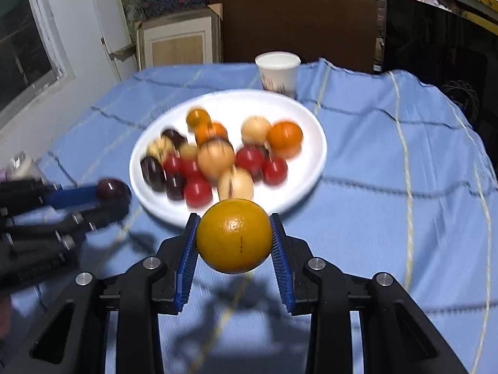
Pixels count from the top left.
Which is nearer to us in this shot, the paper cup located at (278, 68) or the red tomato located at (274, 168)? The red tomato
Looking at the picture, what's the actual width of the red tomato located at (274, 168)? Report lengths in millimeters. 28 mm
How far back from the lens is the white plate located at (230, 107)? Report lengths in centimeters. 38.3 cm
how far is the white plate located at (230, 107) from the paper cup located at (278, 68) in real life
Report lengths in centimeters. 10.4 cm
